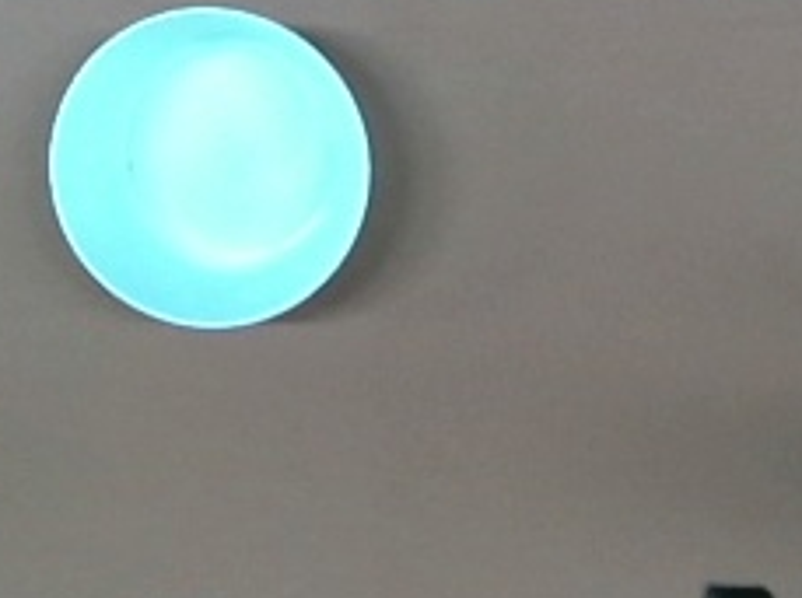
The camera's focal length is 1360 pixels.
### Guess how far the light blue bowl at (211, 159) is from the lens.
54 cm

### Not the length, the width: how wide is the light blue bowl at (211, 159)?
12 cm

